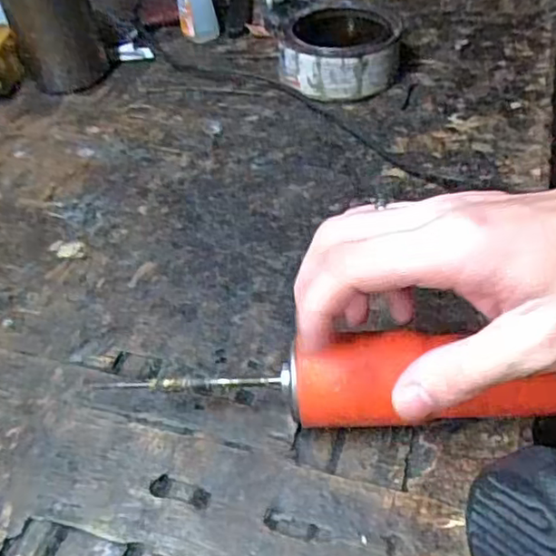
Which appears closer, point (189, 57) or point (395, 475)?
point (395, 475)

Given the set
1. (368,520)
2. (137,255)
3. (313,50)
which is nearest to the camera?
(368,520)

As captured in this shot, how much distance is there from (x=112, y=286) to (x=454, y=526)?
247mm

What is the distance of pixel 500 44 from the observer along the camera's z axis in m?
0.585

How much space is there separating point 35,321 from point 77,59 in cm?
30.2

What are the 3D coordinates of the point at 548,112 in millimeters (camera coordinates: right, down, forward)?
(214, -131, 499)

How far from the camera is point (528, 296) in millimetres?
214

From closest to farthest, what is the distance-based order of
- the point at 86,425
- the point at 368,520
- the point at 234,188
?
the point at 368,520 → the point at 86,425 → the point at 234,188

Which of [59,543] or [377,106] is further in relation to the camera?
[377,106]

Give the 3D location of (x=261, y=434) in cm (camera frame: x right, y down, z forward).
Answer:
(-0.8, 7.9, 30.9)

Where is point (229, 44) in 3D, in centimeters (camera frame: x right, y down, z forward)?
(-4.8, -23.3, 63.0)

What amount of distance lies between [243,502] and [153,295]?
0.500ft

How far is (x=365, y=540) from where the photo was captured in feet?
0.876

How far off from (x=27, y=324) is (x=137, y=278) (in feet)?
0.236

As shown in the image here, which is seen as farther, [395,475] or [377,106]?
[377,106]

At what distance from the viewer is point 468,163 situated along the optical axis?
460mm

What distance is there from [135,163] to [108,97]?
0.396ft

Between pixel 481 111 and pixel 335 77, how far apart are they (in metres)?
0.121

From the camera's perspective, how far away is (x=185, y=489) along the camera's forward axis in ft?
0.957

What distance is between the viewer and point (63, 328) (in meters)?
0.372

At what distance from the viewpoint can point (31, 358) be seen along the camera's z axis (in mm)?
357

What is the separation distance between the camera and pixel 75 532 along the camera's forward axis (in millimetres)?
281

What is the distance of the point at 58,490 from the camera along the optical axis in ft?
0.971
